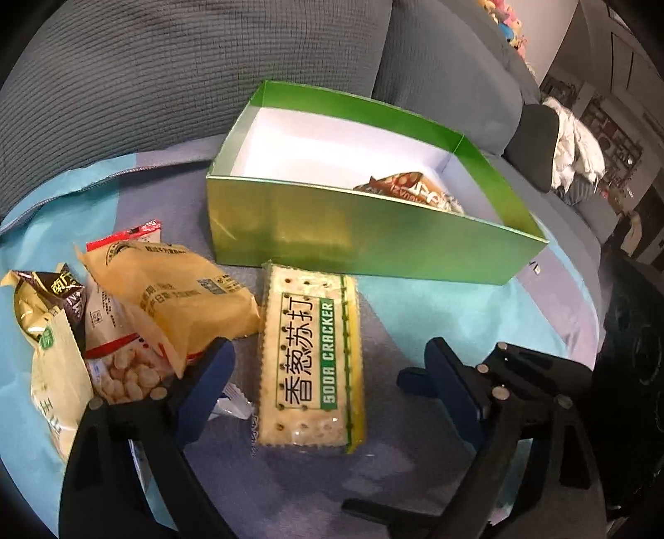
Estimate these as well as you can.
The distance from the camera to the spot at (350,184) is 25 cm.
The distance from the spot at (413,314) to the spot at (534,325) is 17 cm.
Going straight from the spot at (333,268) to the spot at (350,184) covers 11 cm.
